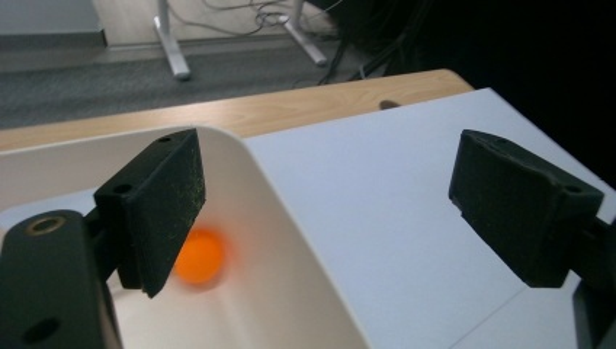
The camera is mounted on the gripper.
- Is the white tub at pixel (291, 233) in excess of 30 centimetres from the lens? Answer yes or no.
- No
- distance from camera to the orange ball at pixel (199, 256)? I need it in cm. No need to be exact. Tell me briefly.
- Looks like 26 centimetres.
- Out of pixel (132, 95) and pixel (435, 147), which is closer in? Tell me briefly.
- Going with pixel (435, 147).
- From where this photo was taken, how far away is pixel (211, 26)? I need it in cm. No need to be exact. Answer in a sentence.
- It's about 183 centimetres away.
